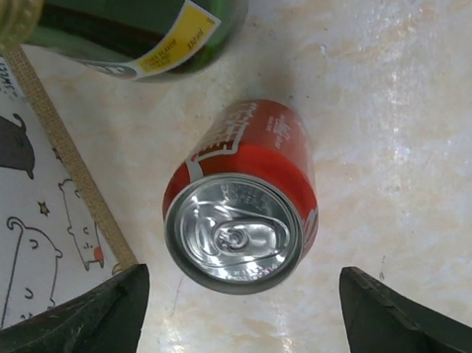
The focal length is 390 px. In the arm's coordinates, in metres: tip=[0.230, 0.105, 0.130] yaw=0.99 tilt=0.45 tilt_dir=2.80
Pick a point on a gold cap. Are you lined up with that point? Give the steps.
Gold cap: pixel (1, 18)
Spot straight below the gripper: (247, 264)
Error right in the picture ~ -0.031 m
Error up in the picture ~ 0.084 m
Picture right, in the arm's axes = (cos(yaw), sin(yaw)) = (cos(0.99), sin(0.99)) = (0.549, 0.836)
Picture up, in the arm's axes = (-sin(yaw), cos(yaw)) = (-0.836, 0.549)
Move = error right * picture right + error up * picture up = -0.031 * (0.549, 0.836) + 0.084 * (-0.836, 0.549) = (-0.087, 0.020) m
Goal = tip + move = (0.230, 0.105) + (-0.087, 0.020) = (0.143, 0.125) m
Distance to move = sqrt((-0.087)**2 + 0.020**2) = 0.089 m
Lined up (within 0.02 m)? 0.089 >= 0.02, so no
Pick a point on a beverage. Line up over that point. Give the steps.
Beverage: pixel (240, 199)
Spot straight below the gripper: (247, 264)
Error right in the picture ~ -0.002 m
Error up in the picture ~ 0.029 m
Picture right, in the arm's axes = (cos(yaw), sin(yaw)) = (cos(0.99), sin(0.99)) = (0.549, 0.836)
Picture up, in the arm's axes = (-sin(yaw), cos(yaw)) = (-0.836, 0.549)
Move = error right * picture right + error up * picture up = -0.002 * (0.549, 0.836) + 0.029 * (-0.836, 0.549) = (-0.025, 0.014) m
Goal = tip + move = (0.230, 0.105) + (-0.025, 0.014) = (0.205, 0.119) m
Distance to move = sqrt((-0.025)**2 + 0.014**2) = 0.029 m
Lined up already (within 0.02 m)? 0.029 >= 0.02, so no
